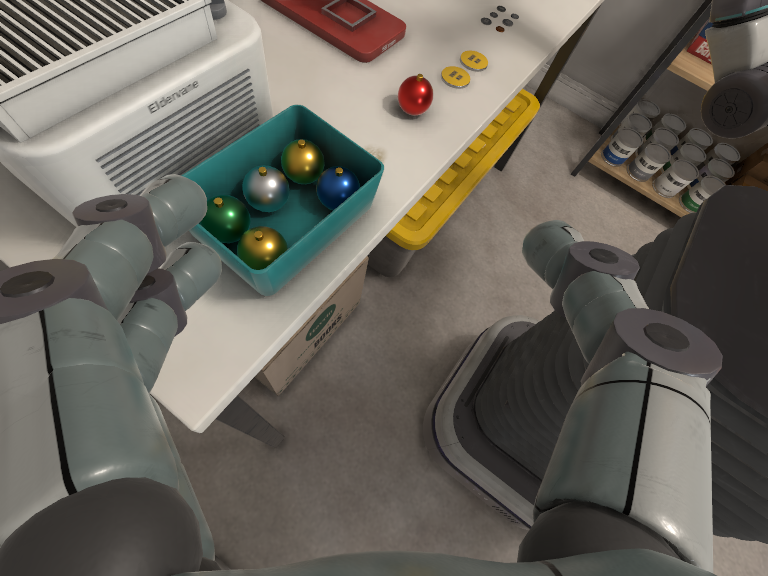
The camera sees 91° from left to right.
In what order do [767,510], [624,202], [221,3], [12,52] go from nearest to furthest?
[12,52] < [221,3] < [767,510] < [624,202]

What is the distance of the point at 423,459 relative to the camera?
1143 millimetres

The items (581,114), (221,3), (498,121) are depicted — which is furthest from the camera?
(581,114)

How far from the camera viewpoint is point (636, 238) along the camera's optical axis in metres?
1.65

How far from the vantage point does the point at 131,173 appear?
1.344ft

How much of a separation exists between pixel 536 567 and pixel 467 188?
116.3 cm

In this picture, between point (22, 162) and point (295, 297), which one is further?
point (295, 297)

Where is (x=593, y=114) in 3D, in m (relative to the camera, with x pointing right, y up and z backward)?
(1.054, 0.873, -1.913)

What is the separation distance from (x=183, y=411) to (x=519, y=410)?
610 mm

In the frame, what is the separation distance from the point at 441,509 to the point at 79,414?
4.045 ft

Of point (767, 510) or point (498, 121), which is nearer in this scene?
point (767, 510)

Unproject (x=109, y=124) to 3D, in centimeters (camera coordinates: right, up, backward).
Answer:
(-26.0, 15.5, -36.0)

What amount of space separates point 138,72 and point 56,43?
0.202ft

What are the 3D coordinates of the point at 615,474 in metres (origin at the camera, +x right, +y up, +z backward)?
(0.033, -0.026, -0.054)

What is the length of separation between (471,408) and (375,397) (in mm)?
342

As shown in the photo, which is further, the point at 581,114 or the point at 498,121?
the point at 581,114

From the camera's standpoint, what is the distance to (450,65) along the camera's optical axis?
723 millimetres

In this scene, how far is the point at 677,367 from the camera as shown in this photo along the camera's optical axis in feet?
0.24

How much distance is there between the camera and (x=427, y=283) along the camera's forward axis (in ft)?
4.62

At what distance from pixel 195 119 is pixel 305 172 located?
0.456ft

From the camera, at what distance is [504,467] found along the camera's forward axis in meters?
0.92

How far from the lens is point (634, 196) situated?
175.9 cm

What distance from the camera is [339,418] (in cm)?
116.0
